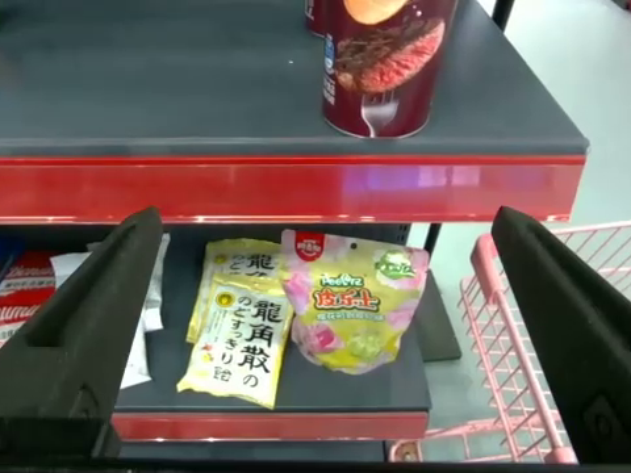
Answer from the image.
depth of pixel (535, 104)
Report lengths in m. Roughly 0.283 m.
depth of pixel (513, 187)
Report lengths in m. Roughly 0.264 m.
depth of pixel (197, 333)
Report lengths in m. Roughly 0.614 m.
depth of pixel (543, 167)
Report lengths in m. Roughly 0.260 m.
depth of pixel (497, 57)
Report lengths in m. Roughly 0.329 m.
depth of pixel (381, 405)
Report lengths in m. Roughly 0.573 m.
